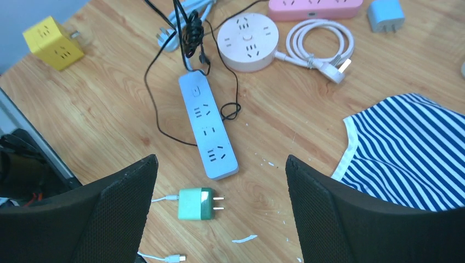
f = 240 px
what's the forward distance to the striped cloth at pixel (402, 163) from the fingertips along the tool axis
86 mm
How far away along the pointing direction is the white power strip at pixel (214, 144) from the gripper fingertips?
115 mm
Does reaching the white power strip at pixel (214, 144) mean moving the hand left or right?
left
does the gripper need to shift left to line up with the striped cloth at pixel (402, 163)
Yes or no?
no
